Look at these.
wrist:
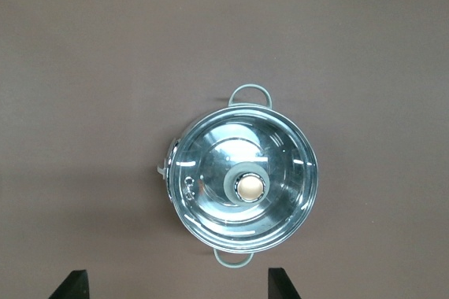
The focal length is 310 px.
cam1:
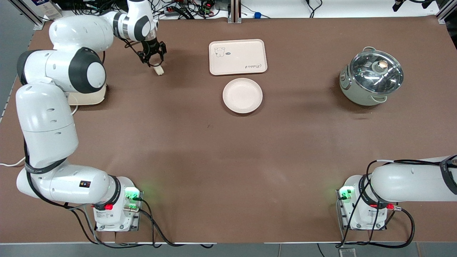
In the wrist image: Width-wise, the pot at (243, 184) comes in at 25 centimetres.
